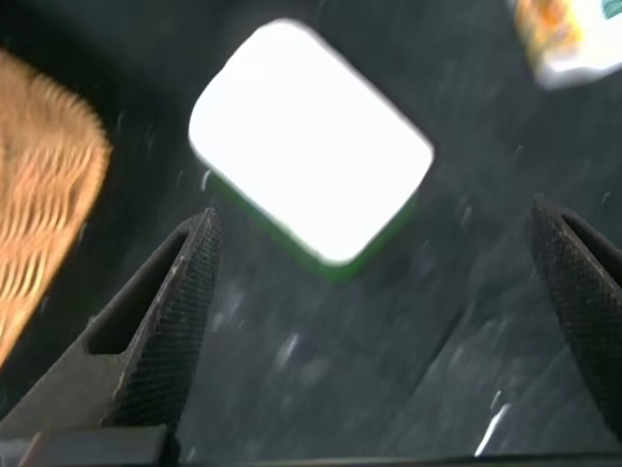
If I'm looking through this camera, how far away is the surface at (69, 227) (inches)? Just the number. 7.2
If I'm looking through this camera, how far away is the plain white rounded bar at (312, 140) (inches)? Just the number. 6.4
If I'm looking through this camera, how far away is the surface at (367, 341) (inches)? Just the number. 7.7
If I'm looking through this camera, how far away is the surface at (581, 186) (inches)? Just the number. 7.1
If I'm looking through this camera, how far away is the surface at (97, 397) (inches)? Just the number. 2.8
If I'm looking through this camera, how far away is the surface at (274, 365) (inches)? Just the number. 7.8
